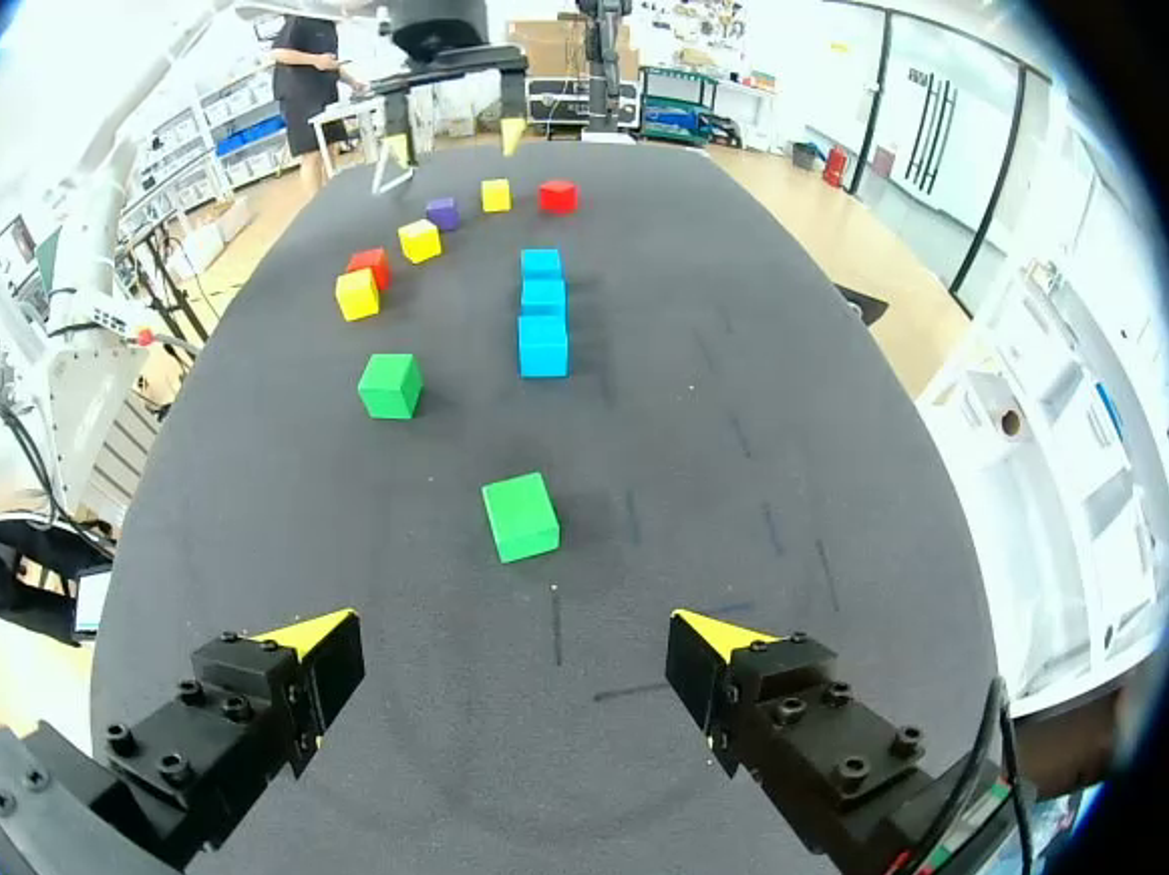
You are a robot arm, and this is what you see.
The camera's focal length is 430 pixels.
What's the distance between the green cube at (520, 507) and the yellow cube at (359, 286)?
~23.8 centimeters.
Tell me how wide the green cube at (520, 507) is.
~2.9 centimeters.
closest to cam between the red cube at (560, 196) and the green cube at (520, 507)?
The green cube.
